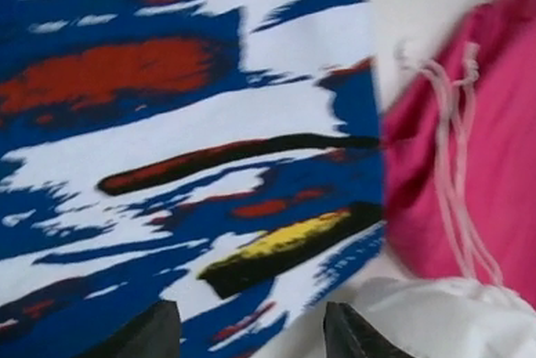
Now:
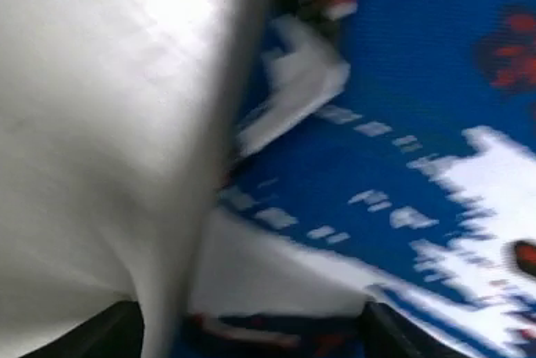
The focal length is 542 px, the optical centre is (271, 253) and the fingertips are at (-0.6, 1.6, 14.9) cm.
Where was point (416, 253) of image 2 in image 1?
[41, 228]
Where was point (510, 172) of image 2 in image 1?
[53, 157]
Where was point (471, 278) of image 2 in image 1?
[89, 217]
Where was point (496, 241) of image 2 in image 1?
[85, 191]
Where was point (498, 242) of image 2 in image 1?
[87, 191]
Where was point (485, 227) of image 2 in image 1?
[70, 190]
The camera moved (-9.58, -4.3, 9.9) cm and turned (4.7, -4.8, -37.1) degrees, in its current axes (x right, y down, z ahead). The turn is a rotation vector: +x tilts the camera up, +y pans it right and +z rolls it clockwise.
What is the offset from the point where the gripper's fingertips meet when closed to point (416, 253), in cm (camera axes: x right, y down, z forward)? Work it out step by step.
Same point in image 1: (41, 228)
Lens distortion: small
Corrected for the turn = (41, 228) rotated by (-4.7, 4.8, 37.1) degrees = (137, 155)
Parallax in x = 137 - 416 = -279 px
Pixels from centre = 137 - 271 = -134 px
Depth = (focal length * move right - pixels from centre * move ahead) / parallax = (542 * (-9.58) - (-134) * 9.9) / (-279) = (-5192.36 - (-1326.6)) / (-279) = -3865.76 / (-279) = 13.9 cm
Right of the camera = (x - centre x) * depth / focal length = (416 - 271) * 13.9 / 542 = 3.7 cm
Down from the camera = (y - centre y) * depth / focal length = (253 - 253) * 13.9 / 542 = 0.0 cm
From the fingertips = (right, down, depth) - fingertips = (3.7, 0.0, 13.9) - (-0.6, 1.6, 14.9) = (4.3, -1.6, -1.0) cm
Between the fingers? no
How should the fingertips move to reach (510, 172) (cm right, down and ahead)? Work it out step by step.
Same point in image 1: (53, 157)
Lens distortion: small
Corrected for the turn = (53, 157) rotated by (-4.7, 4.8, 37.1) degrees = (188, 108)
Parallax in x = 188 - 510 = -322 px
Pixels from centre = 188 - 271 = -83 px
Depth = (focal length * move right - pixels from centre * move ahead) / parallax = (542 * (-9.58) - (-83) * 9.9) / (-322) = (-5192.36 - (-821.7)) / (-322) = -4370.66 / (-322) = 13.6 cm
Right of the camera = (x - centre x) * depth / focal length = (510 - 271) * 13.6 / 542 = 6.0 cm
Down from the camera = (y - centre y) * depth / focal length = (172 - 253) * 13.6 / 542 = -2.0 cm
From the fingertips = (right, down, depth) - fingertips = (6.0, -2.0, 13.6) - (-0.6, 1.6, 14.9) = (6.6, -3.6, -1.3) cm
Between the fingers? no
